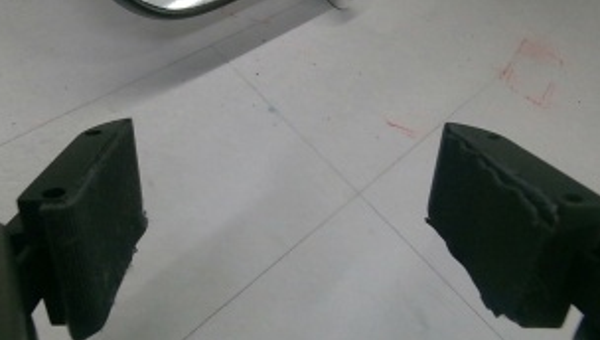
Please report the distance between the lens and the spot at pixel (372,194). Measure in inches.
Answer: ~6.7 inches
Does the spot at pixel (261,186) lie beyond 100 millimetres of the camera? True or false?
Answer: true
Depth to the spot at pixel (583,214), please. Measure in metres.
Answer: ~0.076 metres
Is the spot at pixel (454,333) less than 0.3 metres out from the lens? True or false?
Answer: true
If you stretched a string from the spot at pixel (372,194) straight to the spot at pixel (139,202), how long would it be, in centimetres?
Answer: ~9.6 centimetres
